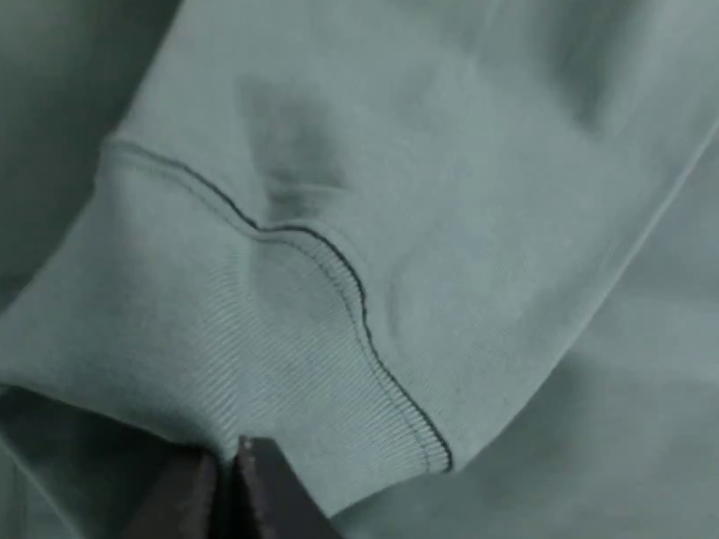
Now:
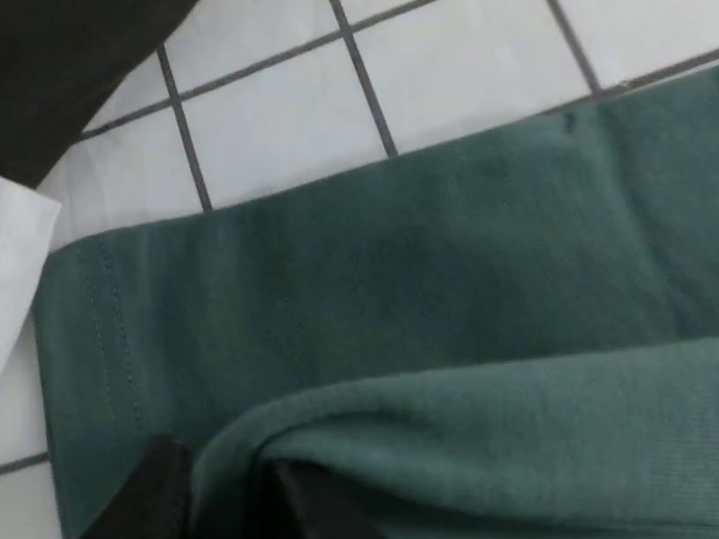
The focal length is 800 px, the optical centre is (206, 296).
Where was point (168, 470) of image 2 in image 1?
on the gripper
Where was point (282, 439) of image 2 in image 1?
on the gripper
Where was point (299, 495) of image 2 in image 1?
on the gripper
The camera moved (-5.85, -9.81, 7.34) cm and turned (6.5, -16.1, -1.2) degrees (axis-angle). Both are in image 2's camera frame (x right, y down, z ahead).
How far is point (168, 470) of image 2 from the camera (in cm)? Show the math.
Same point in image 1: it moves with the camera, so can't triangulate
Depth ~ 10.2 cm
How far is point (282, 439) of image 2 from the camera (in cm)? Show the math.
Same point in image 1: it moves with the camera, so can't triangulate
Depth ~ 10.4 cm
